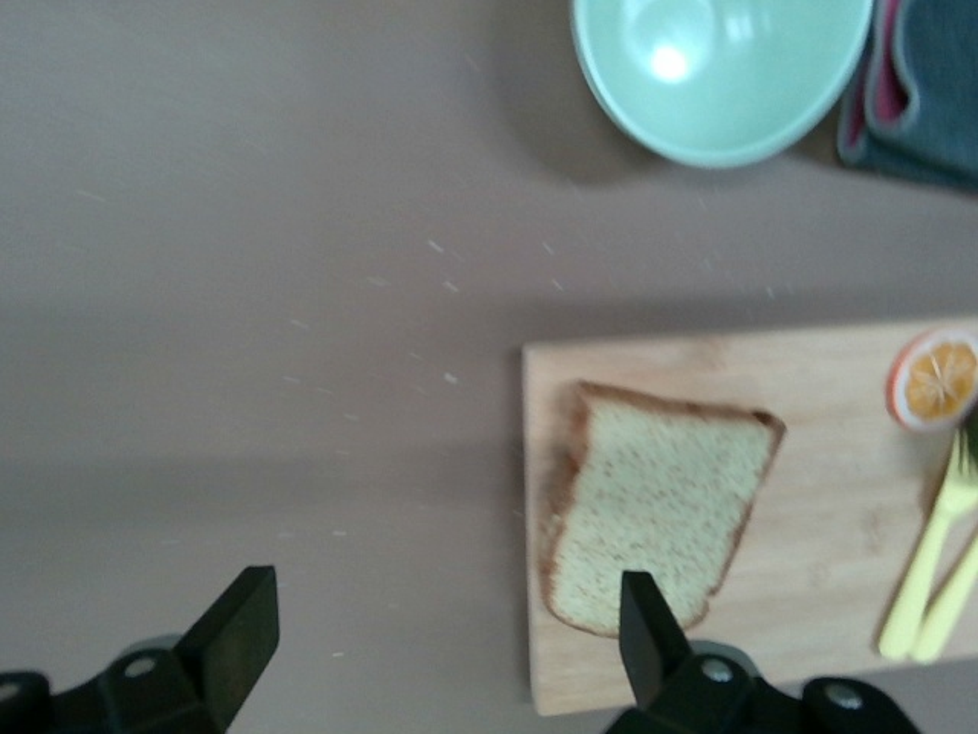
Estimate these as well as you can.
side offset from the fingertips to the green bowl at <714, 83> - right 11.4 cm
left or right from the fingertips to the slice at <653, 493> - right
the cutting board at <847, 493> side-to-side offset relative to the gripper - right 22.4 cm
remaining stroke from the jaw tips to the green bowl - 12.6 cm
